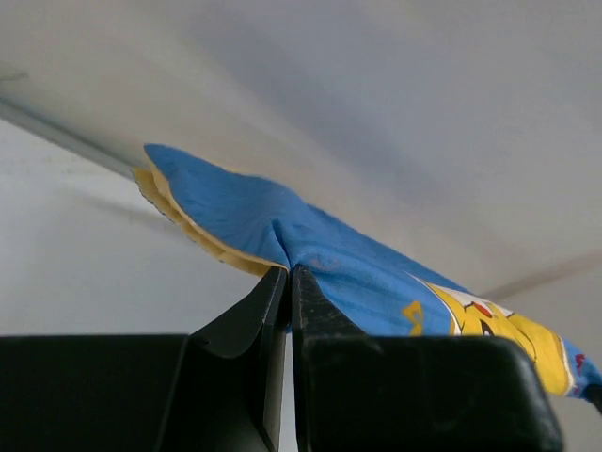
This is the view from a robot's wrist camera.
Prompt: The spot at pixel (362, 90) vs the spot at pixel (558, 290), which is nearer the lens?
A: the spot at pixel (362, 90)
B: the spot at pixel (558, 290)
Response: A

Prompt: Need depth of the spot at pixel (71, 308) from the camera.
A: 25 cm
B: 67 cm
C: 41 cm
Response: C

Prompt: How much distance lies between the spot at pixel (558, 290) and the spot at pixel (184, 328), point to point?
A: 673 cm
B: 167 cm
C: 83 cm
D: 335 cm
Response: C

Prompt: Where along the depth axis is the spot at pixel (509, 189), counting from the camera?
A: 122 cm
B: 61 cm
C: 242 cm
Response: B

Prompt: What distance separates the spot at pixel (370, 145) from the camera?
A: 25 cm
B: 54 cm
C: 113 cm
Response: B

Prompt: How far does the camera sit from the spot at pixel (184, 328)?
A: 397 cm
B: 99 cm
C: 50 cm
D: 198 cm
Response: C

